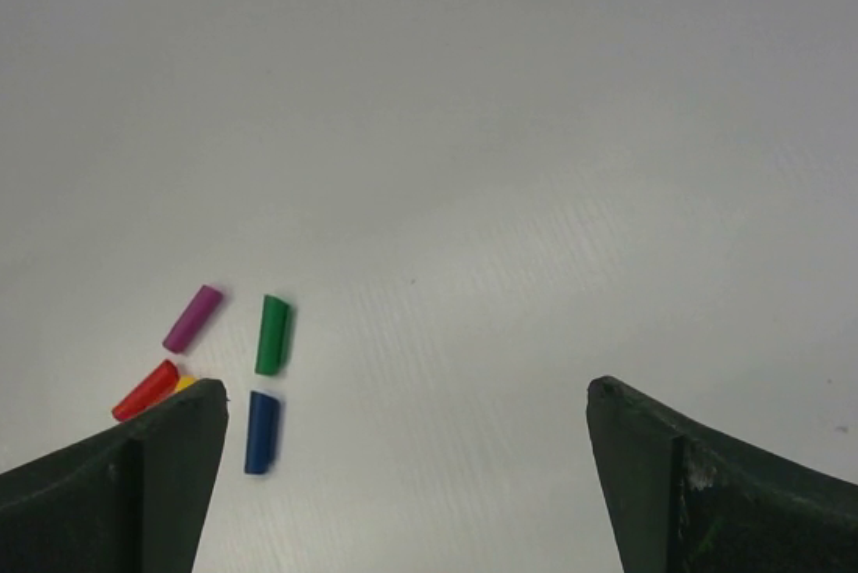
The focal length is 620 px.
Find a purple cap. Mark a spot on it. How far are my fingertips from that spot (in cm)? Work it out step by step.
Where the fingertips would meet: pixel (404, 391), depth ≈ 15.0 cm
Purple cap: pixel (206, 298), depth ≈ 33.1 cm
Forward = object depth - fingertip depth = 33.1 - 15.0 = 18.1 cm
Right of the fingertips ≈ -10.9 cm
Down from the fingertips ≈ -3.1 cm
Distance = √(forward² + right² + down²) = √(18.1² + (-10.9)² + (-3.1)²) = 21.4 cm
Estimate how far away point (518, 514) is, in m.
0.278
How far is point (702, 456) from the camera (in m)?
0.093
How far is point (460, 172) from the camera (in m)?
0.320
